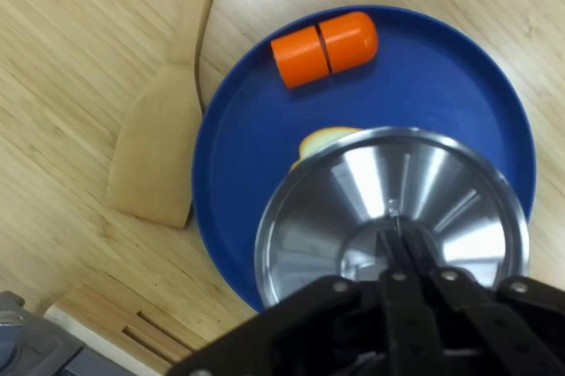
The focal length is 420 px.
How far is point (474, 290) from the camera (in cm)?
11.9
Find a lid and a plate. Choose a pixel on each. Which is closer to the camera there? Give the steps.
Lid: at (392, 183), depth: about 17.4 cm
Plate: at (430, 84), depth: about 30.8 cm
Comparison: 17.4 < 30.8
Closer to the camera: lid
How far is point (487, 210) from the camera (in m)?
0.177
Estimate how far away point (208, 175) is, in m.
0.316
